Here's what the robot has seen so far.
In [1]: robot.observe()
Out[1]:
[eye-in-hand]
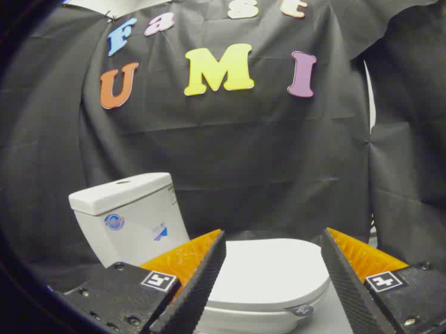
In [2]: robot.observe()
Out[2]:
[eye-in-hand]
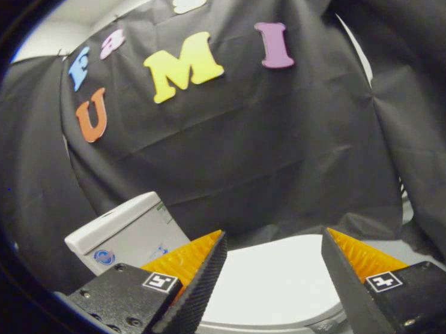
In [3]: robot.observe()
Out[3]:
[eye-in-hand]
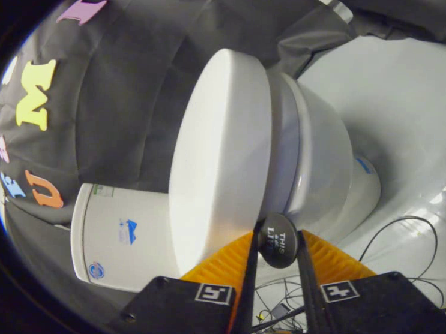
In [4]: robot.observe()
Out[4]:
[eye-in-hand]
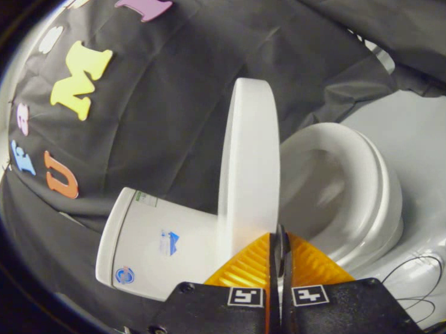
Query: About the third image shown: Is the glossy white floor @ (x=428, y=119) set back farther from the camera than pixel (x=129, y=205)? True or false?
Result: false
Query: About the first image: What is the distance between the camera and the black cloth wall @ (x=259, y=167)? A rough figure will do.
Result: 1101 mm
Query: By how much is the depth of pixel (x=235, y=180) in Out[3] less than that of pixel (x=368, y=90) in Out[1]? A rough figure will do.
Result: 652 mm
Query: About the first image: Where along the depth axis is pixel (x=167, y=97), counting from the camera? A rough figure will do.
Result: 1083 mm
